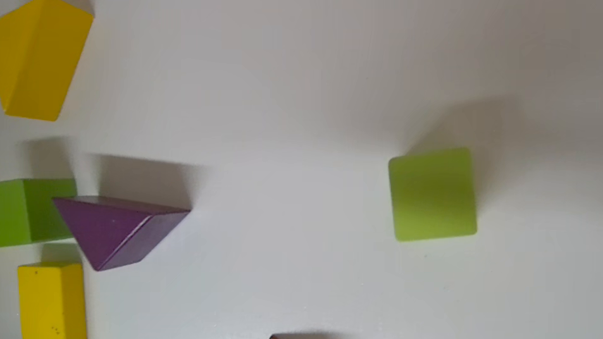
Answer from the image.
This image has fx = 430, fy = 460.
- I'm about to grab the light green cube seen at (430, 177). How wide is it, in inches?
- ~1.2 in
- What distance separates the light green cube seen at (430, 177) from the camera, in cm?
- ~15.7 cm
